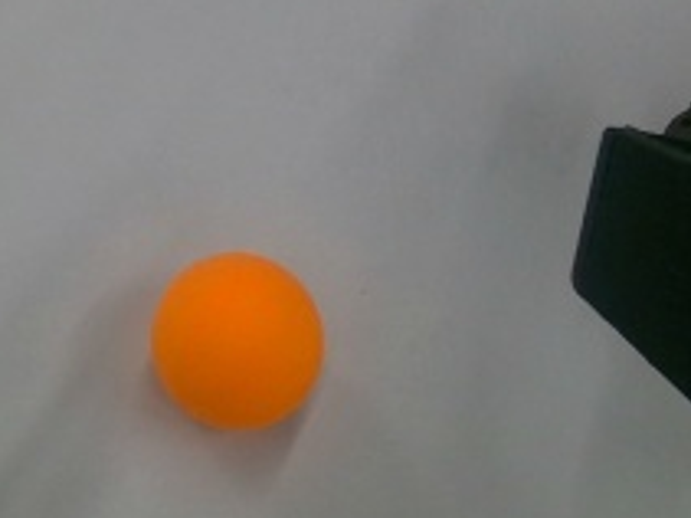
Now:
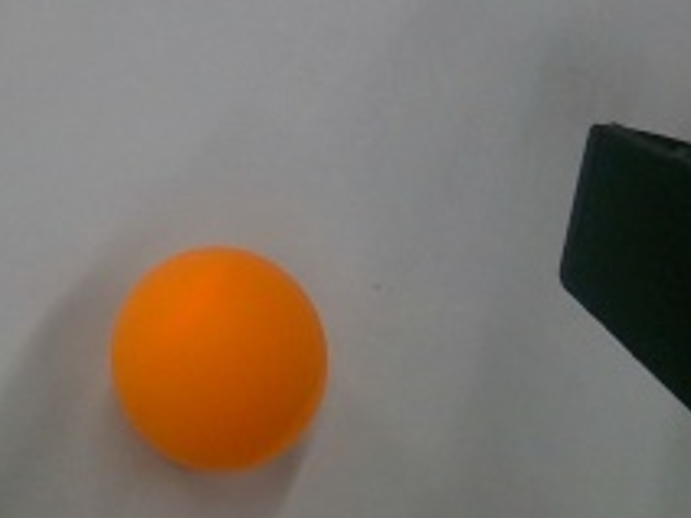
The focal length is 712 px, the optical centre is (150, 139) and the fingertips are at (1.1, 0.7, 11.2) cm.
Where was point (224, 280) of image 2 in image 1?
[242, 281]
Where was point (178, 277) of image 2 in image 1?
[206, 277]
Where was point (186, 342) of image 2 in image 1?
[214, 327]
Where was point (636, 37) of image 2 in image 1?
[587, 87]
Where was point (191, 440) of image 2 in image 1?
[217, 405]
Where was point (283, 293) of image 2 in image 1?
[291, 292]
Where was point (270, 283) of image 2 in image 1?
[280, 284]
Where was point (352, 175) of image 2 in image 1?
[345, 196]
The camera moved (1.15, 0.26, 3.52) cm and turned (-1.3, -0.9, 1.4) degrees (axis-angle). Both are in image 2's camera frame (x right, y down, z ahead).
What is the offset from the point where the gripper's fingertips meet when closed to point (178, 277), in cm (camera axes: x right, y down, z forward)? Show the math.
Match in image 1: (206, 277)
Lens distortion: small
Without the rotation = (206, 277) rotated by (1.3, 0.9, -1.4) degrees = (220, 259)
Shift in x = 220 - 178 = 42 px
Pixels from centre = 220 - 150 = 70 px
Depth = (focal length * move right - pixels from centre * move ahead) / shift = (712 * 1.15 - 70 * 3.52) / 42 = (818.8 - 246.4) / 42 = 572.4 / 42 = 13.6 cm
Right of the camera = (x - centre x) * depth / focal length = (178 - 150) * 13.6 / 712 = 0.5 cm
Down from the camera = (y - centre y) * depth / focal length = (277 - 139) * 13.6 / 712 = 2.6 cm
Offset = (right, down, depth) - fingertips = (0.5, 2.6, 13.6) - (1.1, 0.7, 11.2) = (-0.6, 1.9, 2.4) cm
Between the fingers? no
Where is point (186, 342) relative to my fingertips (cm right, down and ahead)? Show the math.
Match in image 1: (214, 327)
Lens distortion: small
Without the rotation = (214, 327) rotated by (1.3, 0.9, -1.4) degrees = (229, 308)
Shift in x = 229 - 186 = 43 px
Pixels from centre = 229 - 150 = 79 px
Depth = (focal length * move right - pixels from centre * move ahead) / shift = (712 * 1.15 - 79 * 3.52) / 43 = (818.8 - 278.08) / 43 = 540.72 / 43 = 12.6 cm
Right of the camera = (x - centre x) * depth / focal length = (186 - 150) * 12.6 / 712 = 0.6 cm
Down from the camera = (y - centre y) * depth / focal length = (342 - 139) * 12.6 / 712 = 3.6 cm
Offset = (right, down, depth) - fingertips = (0.6, 3.6, 12.6) - (1.1, 0.7, 11.2) = (-0.5, 2.9, 1.4) cm
Between the fingers? no
